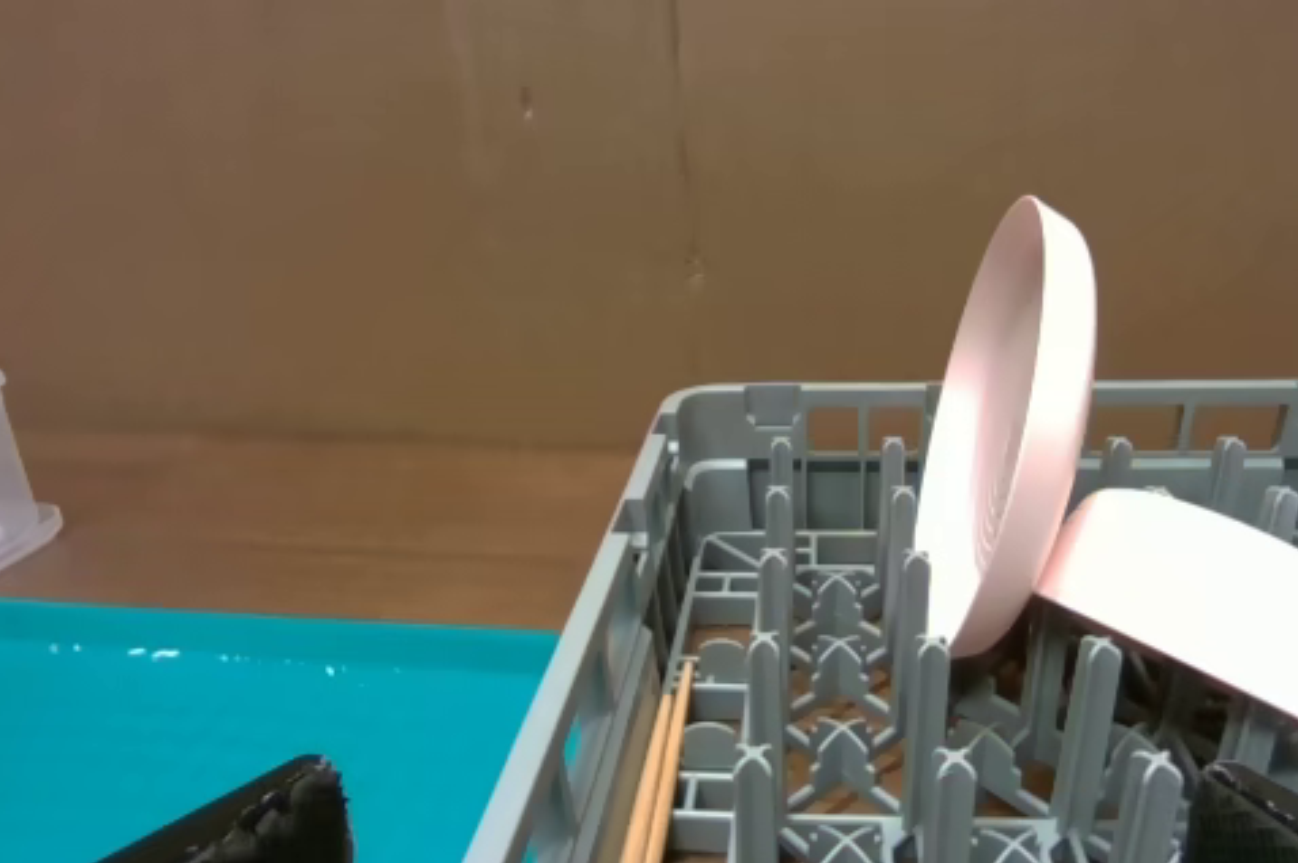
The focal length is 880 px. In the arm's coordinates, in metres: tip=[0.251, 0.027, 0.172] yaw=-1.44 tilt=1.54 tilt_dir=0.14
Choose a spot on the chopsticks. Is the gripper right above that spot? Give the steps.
Chopsticks: pixel (650, 812)
Where the gripper would land: below the picture
Gap right in the picture ≈ -0.044 m
Gap up in the picture ≈ 0.150 m
Picture right, in the arm's axes = (cos(yaw), sin(yaw)) = (cos(-1.44), sin(-1.44)) = (0.130, -0.991)
Picture up, in the arm's axes = (-sin(yaw), cos(yaw)) = (0.991, 0.130)
Move = gap right × picture right + gap up × picture up = -0.044 × (0.130, -0.991) + 0.150 × (0.991, 0.130) = (0.143, 0.063) m
Goal = tip + move = (0.251, 0.027) + (0.143, 0.063) = (0.394, 0.090) m
Length of the move = √(0.143² + 0.063²) = 0.156 m
Lined up (within 0.02 m)? 0.156 ≥ 0.02, so no
